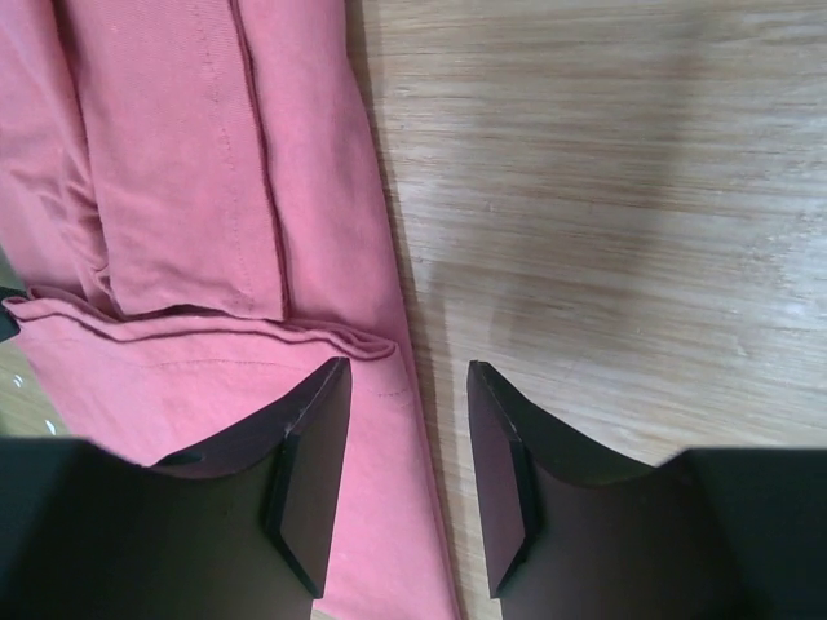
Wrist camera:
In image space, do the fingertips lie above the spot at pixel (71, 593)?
yes
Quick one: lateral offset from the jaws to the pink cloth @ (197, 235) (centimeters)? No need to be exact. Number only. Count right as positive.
-8
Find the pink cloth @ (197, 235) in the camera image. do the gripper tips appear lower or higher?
lower
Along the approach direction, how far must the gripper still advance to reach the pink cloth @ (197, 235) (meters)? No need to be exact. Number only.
0.06
